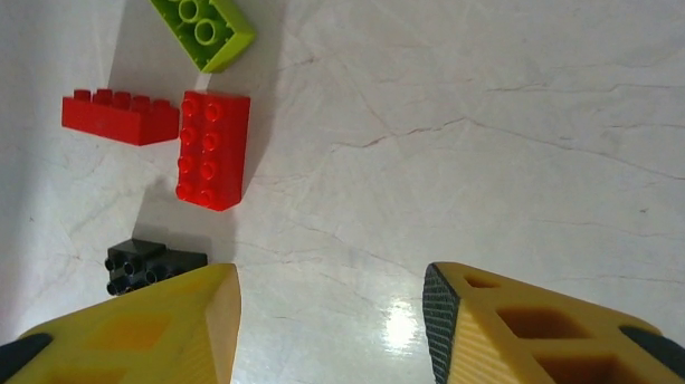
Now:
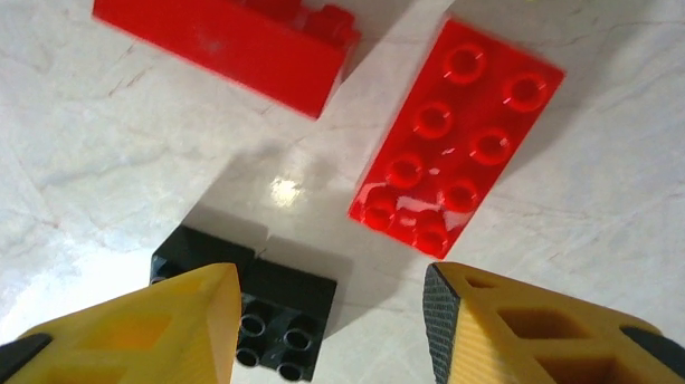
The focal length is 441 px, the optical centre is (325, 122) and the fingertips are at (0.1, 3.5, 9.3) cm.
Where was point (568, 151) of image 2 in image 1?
[278, 141]
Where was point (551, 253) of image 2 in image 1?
[295, 204]
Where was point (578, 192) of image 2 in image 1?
[291, 163]
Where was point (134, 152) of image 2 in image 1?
[106, 200]
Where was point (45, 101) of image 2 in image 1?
[67, 183]
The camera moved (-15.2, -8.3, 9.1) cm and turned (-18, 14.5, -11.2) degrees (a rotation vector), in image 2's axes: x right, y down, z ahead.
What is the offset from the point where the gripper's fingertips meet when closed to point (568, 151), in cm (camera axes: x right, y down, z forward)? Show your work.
In image 1: (278, 141)
Lens distortion: small
Without the rotation = (278, 141) rotated by (18, -14.5, 11.2) degrees = (166, -26)
Parallax in x = 166 - 568 = -402 px
Pixels from centre = 166 - 325 = -159 px
Depth = (focal length · move right - pixels from centre · move ahead) / parallax = (441 · (-15.2) - (-159) · 9.1) / (-402) = (-6703.2 - (-1446.9)) / (-402) = -5256.3 / (-402) = 13.1 cm
Right of the camera = (x - centre x) · depth / focal length = (568 - 325) · 13.1 / 441 = 7.2 cm
Down from the camera = (y - centre y) · depth / focal length = (151 - 122) · 13.1 / 441 = 0.9 cm
From the fingertips = (right, down, depth) - fingertips = (7.2, 0.9, 13.1) - (0.1, 3.5, 9.3) = (7.1, -2.6, 3.8) cm
Between the fingers? no
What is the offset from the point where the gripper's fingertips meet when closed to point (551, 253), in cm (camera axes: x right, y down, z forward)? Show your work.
In image 1: (295, 204)
Lens distortion: small
Without the rotation = (295, 204) rotated by (18, -14.5, 11.2) degrees = (176, 46)
Parallax in x = 176 - 551 = -375 px
Pixels from centre = 176 - 325 = -149 px
Depth = (focal length · move right - pixels from centre · move ahead) / parallax = (441 · (-15.2) - (-149) · 9.1) / (-375) = (-6703.2 - (-1355.9)) / (-375) = -5347.3 / (-375) = 14.3 cm
Right of the camera = (x - centre x) · depth / focal length = (551 - 325) · 14.3 / 441 = 7.3 cm
Down from the camera = (y - centre y) · depth / focal length = (253 - 122) · 14.3 / 441 = 4.2 cm
From the fingertips = (right, down, depth) - fingertips = (7.3, 4.2, 14.3) - (0.1, 3.5, 9.3) = (7.2, 0.7, 5.0) cm
Between the fingers? no
